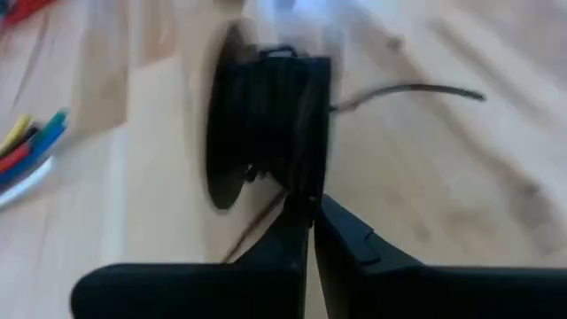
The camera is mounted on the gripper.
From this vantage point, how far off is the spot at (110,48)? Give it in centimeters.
23.0 centimeters

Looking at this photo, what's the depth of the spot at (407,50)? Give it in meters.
0.163 meters

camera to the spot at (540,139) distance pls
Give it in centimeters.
12.1 centimeters

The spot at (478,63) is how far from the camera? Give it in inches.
5.9 inches

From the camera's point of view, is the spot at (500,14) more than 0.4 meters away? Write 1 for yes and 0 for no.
0

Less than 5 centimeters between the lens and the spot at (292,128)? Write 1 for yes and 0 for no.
0

